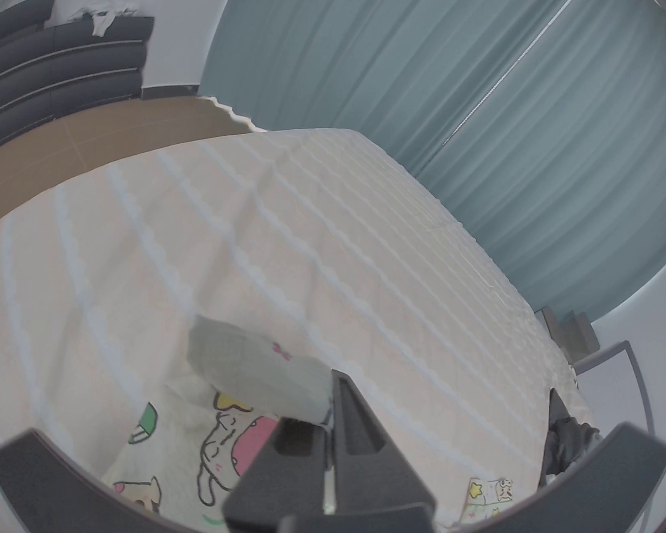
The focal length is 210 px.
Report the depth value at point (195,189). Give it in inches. Roughly 9.1 in.
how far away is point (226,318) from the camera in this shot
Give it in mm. Its depth is about 173 mm.
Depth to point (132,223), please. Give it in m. The depth is 0.165 m.
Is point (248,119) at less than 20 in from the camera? no
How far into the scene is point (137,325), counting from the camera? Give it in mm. Its depth is about 128 mm.
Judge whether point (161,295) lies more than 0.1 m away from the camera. yes
